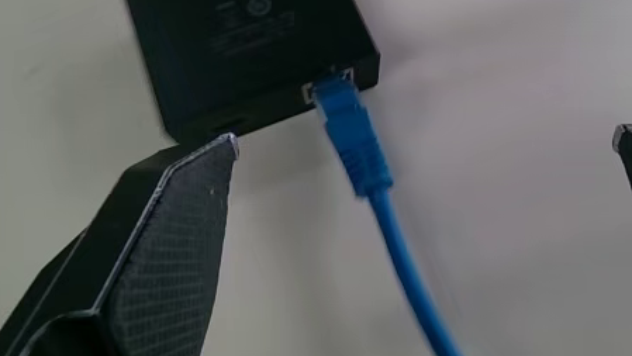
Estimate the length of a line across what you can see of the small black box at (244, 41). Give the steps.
True size ≈ 5.5 cm
Edge pixels: (149, 72), (355, 6)
Size in pixels = √((355 - 149)² + (72 - 6)²) = 216 px
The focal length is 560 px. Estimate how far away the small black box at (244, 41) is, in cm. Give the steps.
Depth = focal length × true size / size in pixels = 560 × 5.5 / 216 = 14.3 cm
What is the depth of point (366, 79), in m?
0.149
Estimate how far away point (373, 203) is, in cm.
13.1
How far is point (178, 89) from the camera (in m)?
0.134
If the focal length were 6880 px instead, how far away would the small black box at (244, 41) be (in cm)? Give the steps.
Depth = focal length × true size / size in pixels = 6880 × 5.5 / 216 = 175.2 cm
